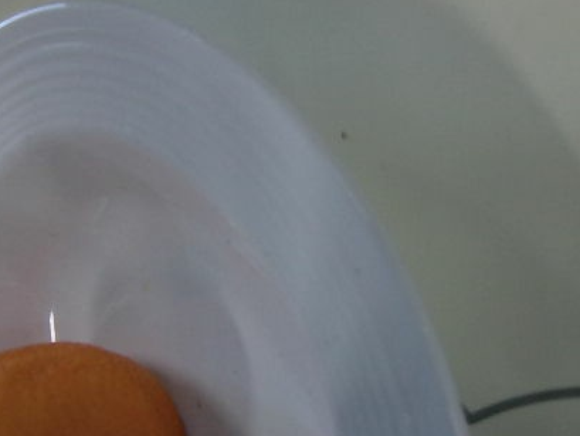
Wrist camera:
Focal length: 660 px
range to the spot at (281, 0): 161mm
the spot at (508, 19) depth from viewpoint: 129mm
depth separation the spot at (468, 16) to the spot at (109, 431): 34mm
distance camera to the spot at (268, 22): 164mm
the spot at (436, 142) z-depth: 141mm
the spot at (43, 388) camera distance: 165mm
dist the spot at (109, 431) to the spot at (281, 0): 116mm
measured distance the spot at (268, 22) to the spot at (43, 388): 107mm
